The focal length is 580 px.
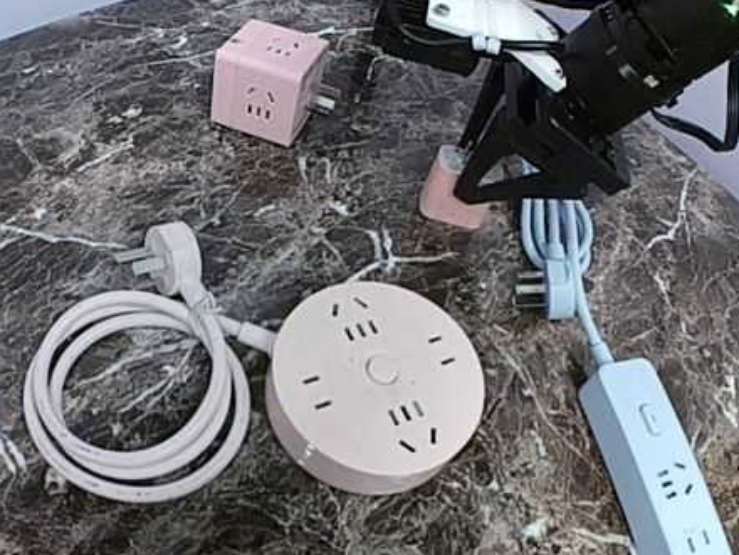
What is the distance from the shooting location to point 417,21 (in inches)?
9.96

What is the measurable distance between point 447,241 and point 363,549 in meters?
0.198

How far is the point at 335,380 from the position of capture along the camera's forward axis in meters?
0.249

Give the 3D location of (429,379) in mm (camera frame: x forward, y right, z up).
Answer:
(262, 28, -47)

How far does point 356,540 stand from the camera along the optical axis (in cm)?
23.5

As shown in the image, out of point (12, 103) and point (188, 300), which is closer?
point (188, 300)

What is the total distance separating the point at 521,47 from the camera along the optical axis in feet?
0.872

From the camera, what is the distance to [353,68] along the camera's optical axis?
46.6 cm

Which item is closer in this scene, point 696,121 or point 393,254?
point 393,254

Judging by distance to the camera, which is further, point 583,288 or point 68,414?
point 583,288

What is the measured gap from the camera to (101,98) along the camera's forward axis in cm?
37.3

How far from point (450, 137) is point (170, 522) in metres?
0.336

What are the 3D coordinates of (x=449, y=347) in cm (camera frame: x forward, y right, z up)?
(27.6, 3.9, -3.3)

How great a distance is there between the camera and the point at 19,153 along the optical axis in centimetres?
32.3

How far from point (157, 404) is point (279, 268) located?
0.104 meters

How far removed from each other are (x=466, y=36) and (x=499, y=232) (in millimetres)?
154

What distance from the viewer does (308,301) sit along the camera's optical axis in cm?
27.2

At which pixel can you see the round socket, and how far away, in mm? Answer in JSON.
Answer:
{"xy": [377, 385], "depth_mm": 253}
